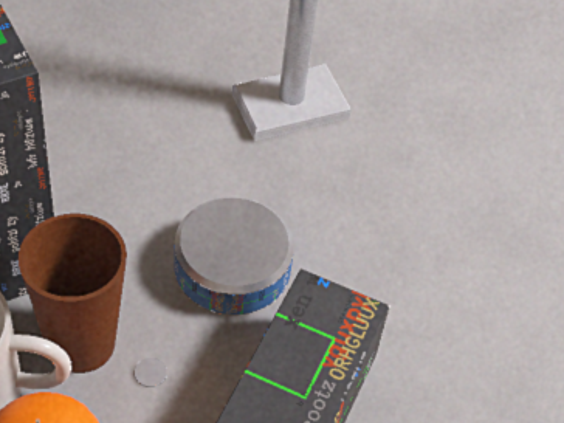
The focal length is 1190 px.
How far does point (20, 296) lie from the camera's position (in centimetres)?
84.4

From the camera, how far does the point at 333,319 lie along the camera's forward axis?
0.777 metres

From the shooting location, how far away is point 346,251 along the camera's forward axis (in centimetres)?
89.2

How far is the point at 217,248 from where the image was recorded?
33.09 inches

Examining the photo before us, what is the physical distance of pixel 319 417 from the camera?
733 millimetres

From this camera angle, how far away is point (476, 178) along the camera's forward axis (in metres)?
0.945

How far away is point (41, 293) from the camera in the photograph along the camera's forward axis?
72.3 centimetres

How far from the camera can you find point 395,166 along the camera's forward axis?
94.6cm
